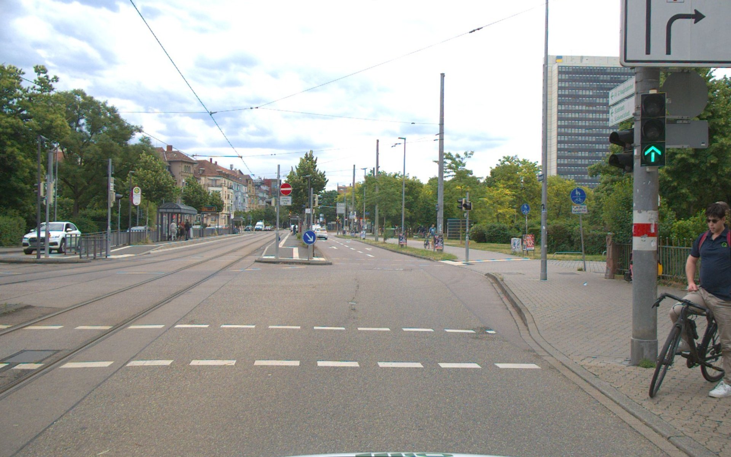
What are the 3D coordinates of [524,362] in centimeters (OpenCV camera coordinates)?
(186, 160, 748)

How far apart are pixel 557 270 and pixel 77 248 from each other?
906 inches

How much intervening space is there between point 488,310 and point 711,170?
28319 millimetres

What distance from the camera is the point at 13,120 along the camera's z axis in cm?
4182

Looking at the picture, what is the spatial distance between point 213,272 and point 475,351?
49.6ft

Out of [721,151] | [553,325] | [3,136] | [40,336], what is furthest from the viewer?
[3,136]

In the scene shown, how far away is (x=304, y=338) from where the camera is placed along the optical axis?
28.0ft

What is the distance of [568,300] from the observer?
13.2 meters

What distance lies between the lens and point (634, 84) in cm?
770

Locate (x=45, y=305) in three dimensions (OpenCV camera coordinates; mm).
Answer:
(-6201, 1457, 11710)

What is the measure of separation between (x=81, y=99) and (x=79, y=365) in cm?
5948

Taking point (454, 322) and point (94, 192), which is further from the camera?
point (94, 192)

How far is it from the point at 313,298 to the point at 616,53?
8.55 meters

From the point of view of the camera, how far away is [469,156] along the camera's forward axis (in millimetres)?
58367

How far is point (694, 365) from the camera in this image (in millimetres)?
6257

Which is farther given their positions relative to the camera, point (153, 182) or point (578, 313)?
point (153, 182)

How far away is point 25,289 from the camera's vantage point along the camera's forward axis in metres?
14.5

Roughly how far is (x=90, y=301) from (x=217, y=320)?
4.09 m

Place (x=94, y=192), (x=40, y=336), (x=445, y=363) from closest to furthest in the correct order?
1. (x=445, y=363)
2. (x=40, y=336)
3. (x=94, y=192)

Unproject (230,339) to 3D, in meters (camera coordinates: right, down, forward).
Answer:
(-1.92, 1.49, 8.36)

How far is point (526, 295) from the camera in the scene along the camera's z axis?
14391 millimetres

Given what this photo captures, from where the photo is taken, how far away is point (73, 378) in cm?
620

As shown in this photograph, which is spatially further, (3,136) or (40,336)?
(3,136)
